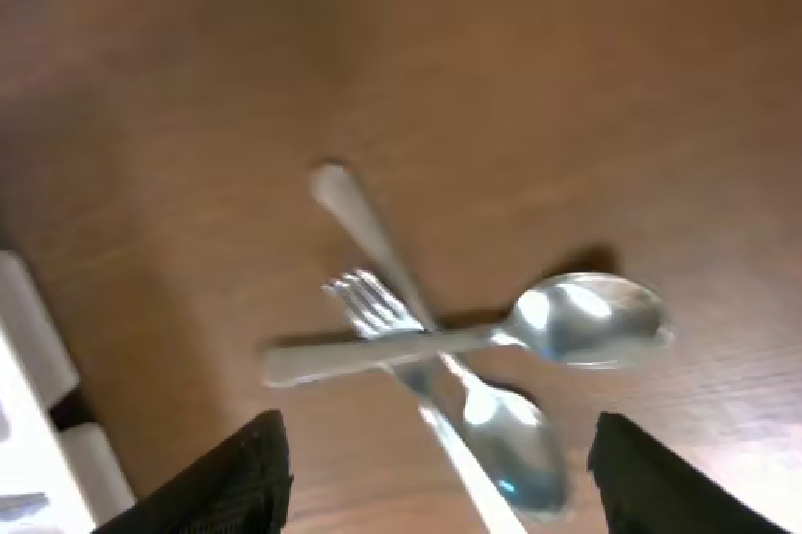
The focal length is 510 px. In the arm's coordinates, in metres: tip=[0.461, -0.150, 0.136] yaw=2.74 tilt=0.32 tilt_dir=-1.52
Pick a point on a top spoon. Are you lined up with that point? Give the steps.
Top spoon: at (591, 317)
Where the gripper would land: (483, 285)
Gap right in the picture ≈ 0.049 m
Gap up in the picture ≈ -0.013 m
Picture right, in the arm's axes = (cos(yaw), sin(yaw)) = (cos(2.74), sin(2.74)) = (-0.920, 0.391)
Picture up, in the arm's axes = (-sin(yaw), cos(yaw)) = (-0.391, -0.920)
Move = gap right × picture right + gap up × picture up = 0.049 × (-0.920, 0.391) + (-0.013) × (-0.391, -0.920) = (-0.040, 0.031) m
Goal = tip + move = (0.461, -0.150) + (-0.040, 0.031) = (0.421, -0.119) m
Length of the move = √((-0.040)² + 0.031²) = 0.051 m
Lined up (within 0.02 m)? 0.051 ≥ 0.02, so no
